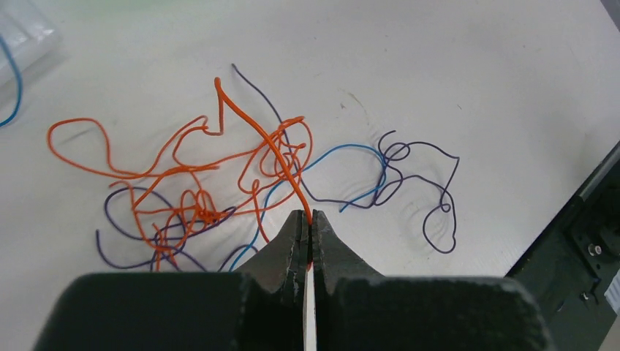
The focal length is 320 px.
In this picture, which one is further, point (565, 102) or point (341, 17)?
point (565, 102)

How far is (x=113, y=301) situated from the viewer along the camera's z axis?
0.032 meters

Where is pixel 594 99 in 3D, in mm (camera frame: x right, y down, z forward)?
(387, -110, 434)

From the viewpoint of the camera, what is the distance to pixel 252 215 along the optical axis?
9.85 inches

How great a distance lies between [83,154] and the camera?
219 millimetres

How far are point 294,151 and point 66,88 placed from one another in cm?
17.2

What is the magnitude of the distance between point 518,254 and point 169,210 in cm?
34.5

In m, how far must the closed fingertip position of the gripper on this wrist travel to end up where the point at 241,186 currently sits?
0.118

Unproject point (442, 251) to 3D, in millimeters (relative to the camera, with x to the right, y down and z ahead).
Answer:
(123, 70, 304)

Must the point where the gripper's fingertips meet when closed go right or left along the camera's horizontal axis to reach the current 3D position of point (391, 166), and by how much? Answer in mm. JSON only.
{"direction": "right", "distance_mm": 75}

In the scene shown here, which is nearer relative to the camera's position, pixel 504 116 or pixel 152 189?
pixel 152 189

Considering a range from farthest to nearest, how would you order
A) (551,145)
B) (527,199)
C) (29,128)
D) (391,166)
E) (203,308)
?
1. (551,145)
2. (527,199)
3. (391,166)
4. (29,128)
5. (203,308)

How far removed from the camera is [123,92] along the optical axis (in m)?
0.235

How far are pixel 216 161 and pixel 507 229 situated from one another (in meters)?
0.304

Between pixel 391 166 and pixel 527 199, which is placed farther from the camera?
pixel 527 199

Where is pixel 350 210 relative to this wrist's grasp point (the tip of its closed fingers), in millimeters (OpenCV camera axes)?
(33, 10, 130)

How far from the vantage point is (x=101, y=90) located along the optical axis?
23.0cm

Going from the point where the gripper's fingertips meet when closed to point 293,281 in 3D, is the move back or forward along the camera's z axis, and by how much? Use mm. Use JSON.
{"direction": "back", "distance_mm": 80}

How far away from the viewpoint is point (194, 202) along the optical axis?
23.8cm

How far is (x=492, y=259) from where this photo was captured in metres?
0.323

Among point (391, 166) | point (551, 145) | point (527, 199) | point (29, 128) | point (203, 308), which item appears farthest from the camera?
point (551, 145)

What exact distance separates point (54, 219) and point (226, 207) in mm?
110

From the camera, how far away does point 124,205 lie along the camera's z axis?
0.222 metres

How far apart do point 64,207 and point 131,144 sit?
0.193ft

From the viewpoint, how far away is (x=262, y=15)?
0.286m

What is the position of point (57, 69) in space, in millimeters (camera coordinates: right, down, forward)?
(-183, -77, 223)
